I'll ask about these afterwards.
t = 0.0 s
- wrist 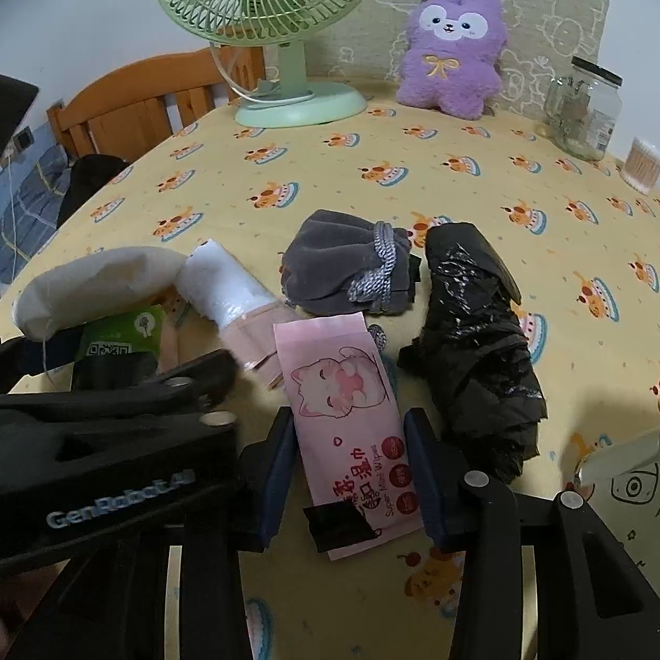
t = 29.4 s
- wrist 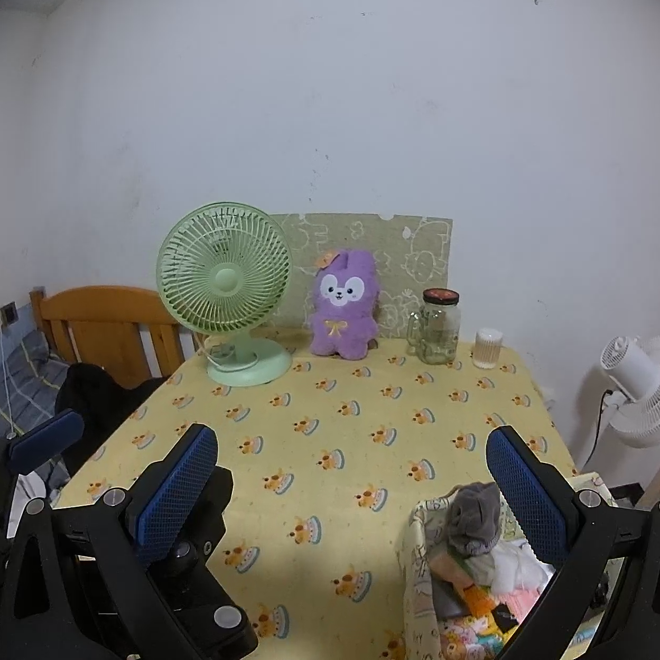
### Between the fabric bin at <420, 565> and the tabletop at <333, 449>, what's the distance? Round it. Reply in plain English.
Measured point to point, the fabric bin at <420, 565> and the tabletop at <333, 449> are 26 centimeters apart.

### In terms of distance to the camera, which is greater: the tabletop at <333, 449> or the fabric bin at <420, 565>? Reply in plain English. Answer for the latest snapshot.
Ranking the tabletop at <333, 449> and the fabric bin at <420, 565> by depth, the farther comes out as the tabletop.

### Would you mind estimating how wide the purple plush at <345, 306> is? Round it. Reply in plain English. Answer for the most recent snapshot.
To fit around the purple plush at <345, 306>, the fingers should spread 13 centimeters.

